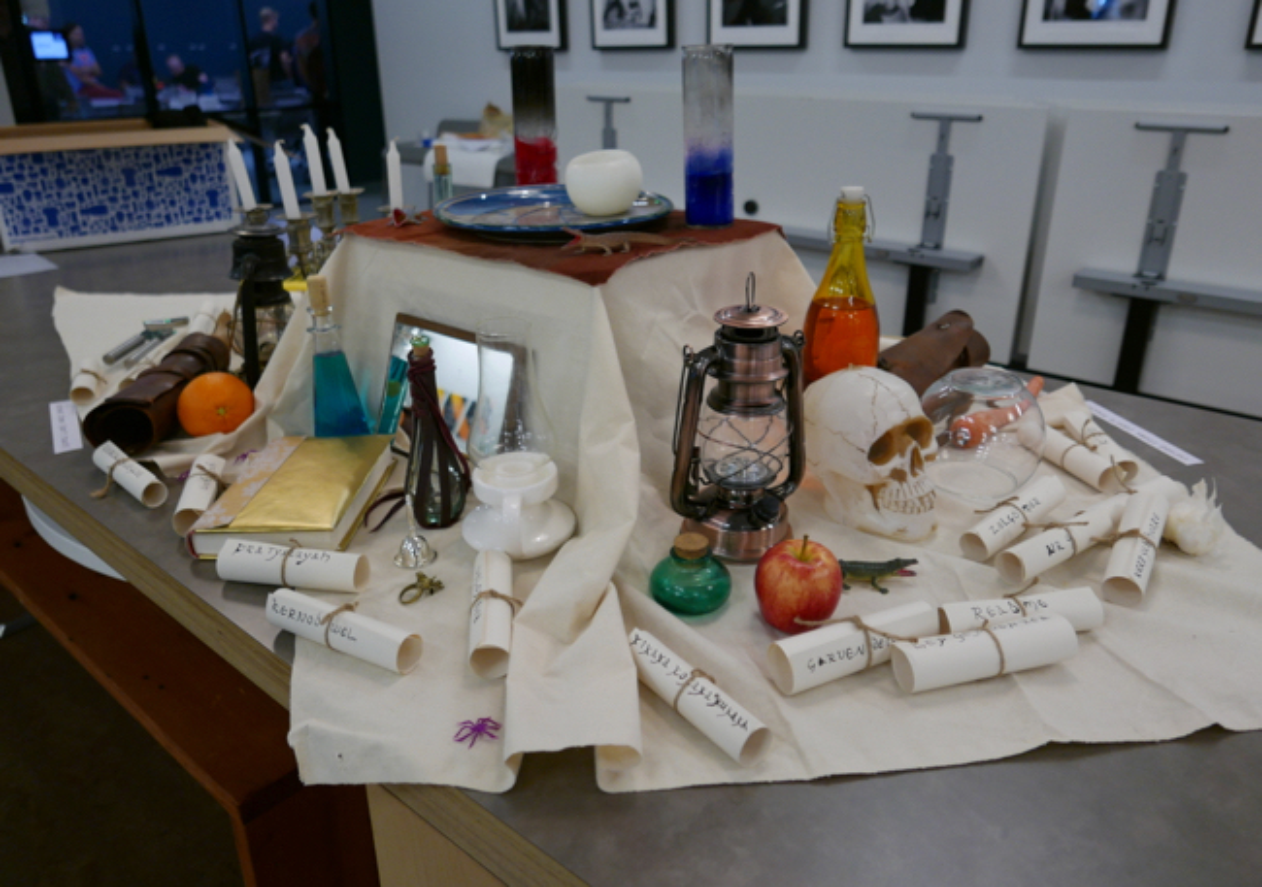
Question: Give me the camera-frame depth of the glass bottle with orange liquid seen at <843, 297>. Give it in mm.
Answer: 1275

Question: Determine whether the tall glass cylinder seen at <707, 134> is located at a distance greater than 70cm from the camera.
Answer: yes

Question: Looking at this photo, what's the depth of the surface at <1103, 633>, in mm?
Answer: 1010

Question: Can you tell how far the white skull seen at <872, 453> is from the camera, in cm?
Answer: 112.1

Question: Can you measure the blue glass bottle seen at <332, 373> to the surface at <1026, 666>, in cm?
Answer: 77.9

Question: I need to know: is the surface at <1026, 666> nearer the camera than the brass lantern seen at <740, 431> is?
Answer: yes

